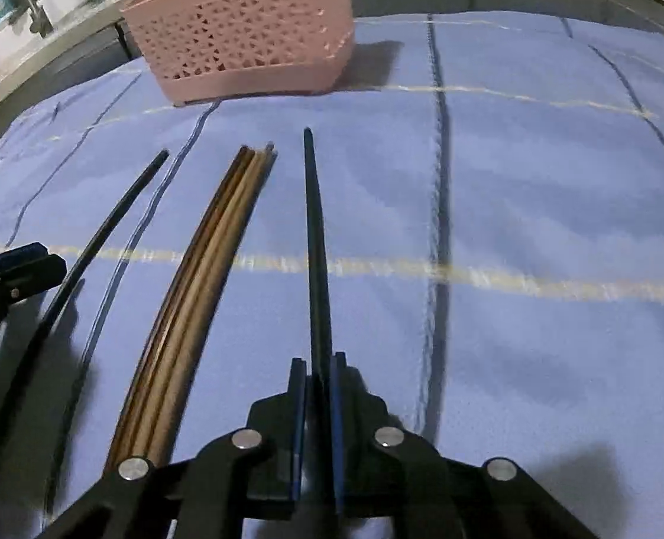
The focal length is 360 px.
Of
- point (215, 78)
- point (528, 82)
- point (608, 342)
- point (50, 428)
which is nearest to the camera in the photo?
point (608, 342)

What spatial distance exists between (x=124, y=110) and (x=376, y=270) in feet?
1.03

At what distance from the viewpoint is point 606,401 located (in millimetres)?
100

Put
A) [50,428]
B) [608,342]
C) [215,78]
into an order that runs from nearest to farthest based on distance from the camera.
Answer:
[608,342]
[50,428]
[215,78]

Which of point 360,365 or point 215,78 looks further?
point 215,78

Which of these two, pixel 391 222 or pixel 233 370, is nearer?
pixel 233 370

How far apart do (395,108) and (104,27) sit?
2.125 feet

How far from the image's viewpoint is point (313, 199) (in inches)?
6.95

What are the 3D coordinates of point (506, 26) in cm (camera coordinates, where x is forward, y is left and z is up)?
(28.3, -18.3, 25.2)

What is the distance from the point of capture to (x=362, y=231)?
0.16 meters

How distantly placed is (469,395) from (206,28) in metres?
0.27

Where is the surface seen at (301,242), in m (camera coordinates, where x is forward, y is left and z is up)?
(0.164, 0.014, 0.012)

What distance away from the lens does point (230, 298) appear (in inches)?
6.13

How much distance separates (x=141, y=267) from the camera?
0.18m

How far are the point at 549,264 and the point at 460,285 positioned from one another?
4.3 cm

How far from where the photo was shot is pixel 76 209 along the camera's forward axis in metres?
0.22

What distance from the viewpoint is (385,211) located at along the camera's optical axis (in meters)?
0.16

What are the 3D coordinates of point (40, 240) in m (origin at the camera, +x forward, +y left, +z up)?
(0.210, 0.219, 0.024)

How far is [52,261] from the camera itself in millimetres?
154

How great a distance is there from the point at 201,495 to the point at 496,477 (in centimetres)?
6.3

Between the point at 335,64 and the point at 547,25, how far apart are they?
0.27 meters

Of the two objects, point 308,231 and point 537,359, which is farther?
point 308,231

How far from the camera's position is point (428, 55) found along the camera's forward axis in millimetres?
254
